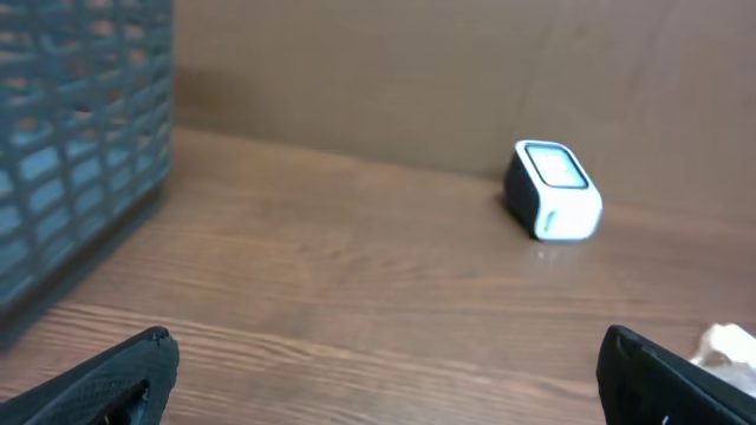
Q: gripper has to go left to reach the grey plastic basket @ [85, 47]? Reply YES or NO.
A: YES
Q: Homework: in the wrist camera image, how far above or below the gripper axis is the grey plastic basket? [millimeters]
A: up by 60 millimetres
Q: Estimate depth: the grey plastic basket. [millimeters]
A: about 251 millimetres
